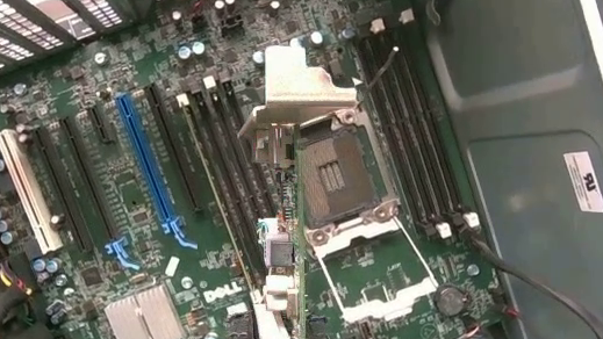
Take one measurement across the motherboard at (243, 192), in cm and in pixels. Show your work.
Real size ≈ 30.5 cm
Edges: (35, 280), (443, 109)
Size in the image = √((443 - 35)² + (280 - 109)²) = 442 px
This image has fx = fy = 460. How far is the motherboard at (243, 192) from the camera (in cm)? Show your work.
Distance = focal length · real size / size in the image = 460 · 30.5 / 442 = 31.7 cm
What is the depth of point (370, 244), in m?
0.326
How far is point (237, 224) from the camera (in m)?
0.318
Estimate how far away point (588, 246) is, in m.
0.230
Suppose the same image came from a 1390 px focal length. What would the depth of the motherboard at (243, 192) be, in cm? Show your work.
Distance = focal length · real size / size in the image = 1390 · 30.5 / 442 = 95.9 cm
